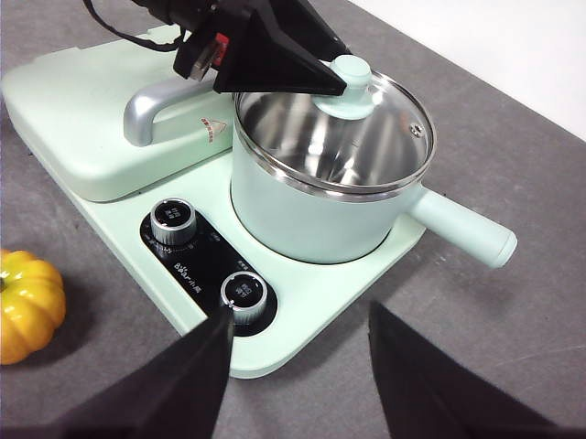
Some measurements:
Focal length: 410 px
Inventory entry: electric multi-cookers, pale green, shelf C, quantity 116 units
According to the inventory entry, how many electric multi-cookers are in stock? 116 units
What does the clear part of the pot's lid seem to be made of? glass
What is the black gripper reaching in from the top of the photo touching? the pot lid's knob
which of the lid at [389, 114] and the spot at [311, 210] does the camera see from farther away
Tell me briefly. It would be the lid.
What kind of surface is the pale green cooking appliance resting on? a dark grey tabletop
